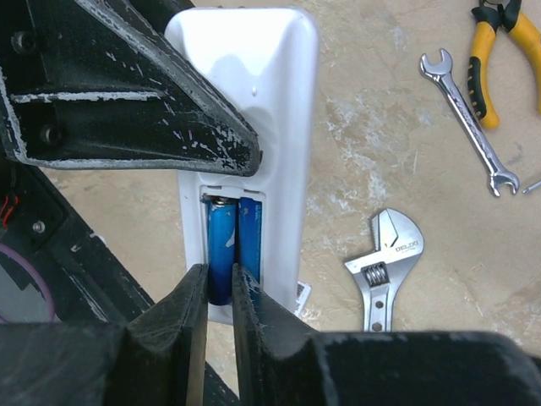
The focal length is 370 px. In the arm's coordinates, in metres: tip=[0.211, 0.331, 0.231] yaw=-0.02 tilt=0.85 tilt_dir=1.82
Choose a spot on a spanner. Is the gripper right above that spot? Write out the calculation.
Spanner: pixel (438, 72)
Where the gripper would land: (220, 272)
Offset right in the image ≈ 0.129 m
Offset up in the image ≈ 0.141 m
Image right, in the arm's axes = (cos(yaw), sin(yaw)) = (cos(-0.02), sin(-0.02)) = (1.000, -0.020)
Image up, in the arm's axes = (-sin(yaw), cos(yaw)) = (0.020, 1.000)
Move = offset right · image right + offset up · image up = 0.129 · (1.000, -0.020) + 0.141 · (0.020, 1.000) = (0.132, 0.138) m
Target = tip + move = (0.211, 0.331) + (0.132, 0.138) = (0.343, 0.469) m
Length of the move = √(0.132² + 0.138²) = 0.191 m
Lined up (within 0.02 m)? 0.191 ≥ 0.02, so no
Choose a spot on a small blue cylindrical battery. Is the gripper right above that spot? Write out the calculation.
Small blue cylindrical battery: pixel (221, 206)
Where the gripper would land: (220, 272)
Offset right in the image ≈ 0.004 m
Offset up in the image ≈ 0.027 m
Image right, in the arm's axes = (cos(yaw), sin(yaw)) = (cos(-0.02), sin(-0.02)) = (1.000, -0.020)
Image up, in the arm's axes = (-sin(yaw), cos(yaw)) = (0.020, 1.000)
Move = offset right · image right + offset up · image up = 0.004 · (1.000, -0.020) + 0.027 · (0.020, 1.000) = (0.005, 0.027) m
Target = tip + move = (0.211, 0.331) + (0.005, 0.027) = (0.216, 0.358) m
Length of the move = √(0.005² + 0.027²) = 0.027 m
Lined up (within 0.02 m)? 0.027 ≥ 0.02, so no
